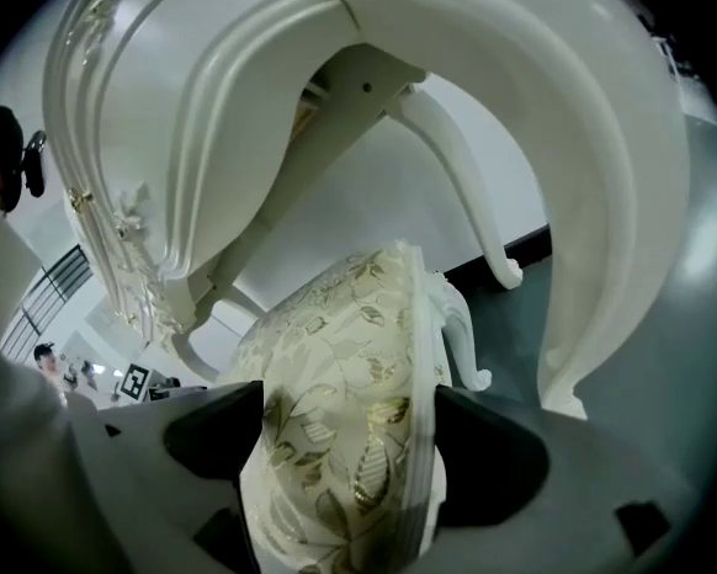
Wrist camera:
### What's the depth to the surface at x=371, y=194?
17.6 inches.

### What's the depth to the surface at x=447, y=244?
19.3 inches.

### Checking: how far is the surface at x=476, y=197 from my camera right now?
12.6 inches.

